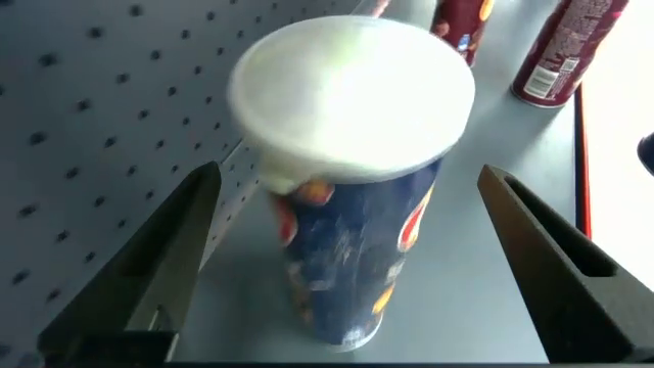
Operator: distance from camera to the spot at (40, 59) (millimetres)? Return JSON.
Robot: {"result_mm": 151}
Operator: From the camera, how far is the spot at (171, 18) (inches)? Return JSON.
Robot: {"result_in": 8.2}
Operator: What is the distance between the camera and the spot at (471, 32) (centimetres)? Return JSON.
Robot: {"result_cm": 39.2}
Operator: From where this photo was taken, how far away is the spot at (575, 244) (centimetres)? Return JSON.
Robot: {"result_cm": 9.0}
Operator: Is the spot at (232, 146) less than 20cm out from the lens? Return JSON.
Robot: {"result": false}
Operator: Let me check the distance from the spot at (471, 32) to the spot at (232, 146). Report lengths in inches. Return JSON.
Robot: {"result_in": 12.0}
